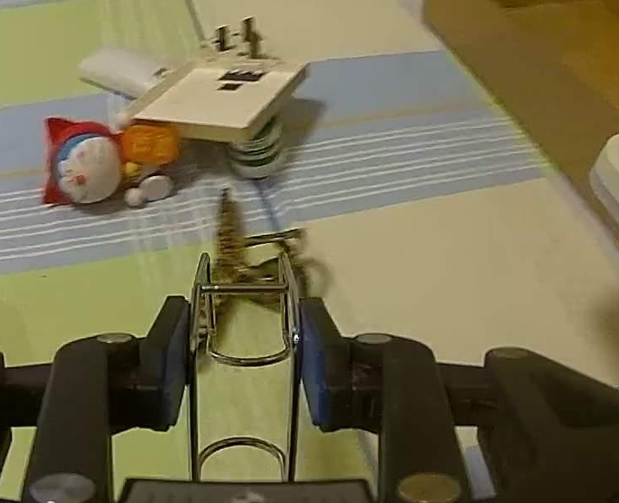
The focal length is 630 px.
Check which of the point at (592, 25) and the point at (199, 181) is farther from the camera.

the point at (592, 25)

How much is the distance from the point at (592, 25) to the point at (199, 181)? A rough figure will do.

about 39 cm

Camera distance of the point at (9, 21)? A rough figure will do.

about 46 cm

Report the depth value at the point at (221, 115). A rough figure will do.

about 34 cm

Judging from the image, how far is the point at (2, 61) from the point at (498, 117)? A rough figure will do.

about 37 cm

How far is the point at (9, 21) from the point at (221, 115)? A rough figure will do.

about 27 cm

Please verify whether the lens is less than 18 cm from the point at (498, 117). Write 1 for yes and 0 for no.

0

